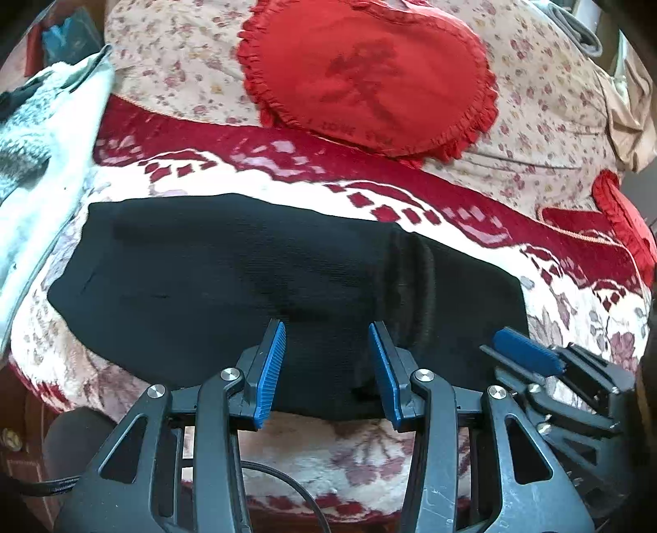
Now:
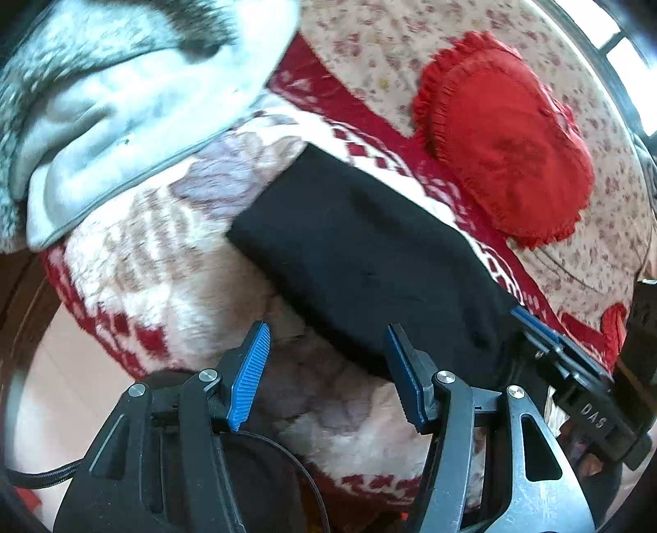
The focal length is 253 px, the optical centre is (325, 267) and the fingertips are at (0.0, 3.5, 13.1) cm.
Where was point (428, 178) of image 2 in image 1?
[245, 153]
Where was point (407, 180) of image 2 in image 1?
[214, 169]
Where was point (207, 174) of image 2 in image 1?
[55, 263]
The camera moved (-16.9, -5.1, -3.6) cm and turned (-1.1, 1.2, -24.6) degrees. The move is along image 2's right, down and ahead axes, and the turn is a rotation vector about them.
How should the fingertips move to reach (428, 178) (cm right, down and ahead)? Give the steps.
Match in image 1: (245, 153)
Lens distortion: too large to triangulate
Depth by eye ≈ 29.7 cm
Right of the camera ≈ 13.4 cm
Down from the camera ≈ -11.7 cm
Offset = (right, down, depth) - fingertips = (13.4, -11.7, 29.7) - (0.0, 3.5, 13.1) = (13.4, -15.2, 16.6) cm
Is that point where the fingertips would close? no
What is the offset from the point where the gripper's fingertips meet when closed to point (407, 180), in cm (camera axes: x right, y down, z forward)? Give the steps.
Match in image 1: (214, 169)
Lens distortion: too large to triangulate
Depth by eye ≈ 27.6 cm
Right of the camera ≈ 9.7 cm
Down from the camera ≈ -10.4 cm
Offset = (right, down, depth) - fingertips = (9.7, -10.4, 27.6) - (0.0, 3.5, 13.1) = (9.7, -13.9, 14.5) cm
Is that point where the fingertips would close? no
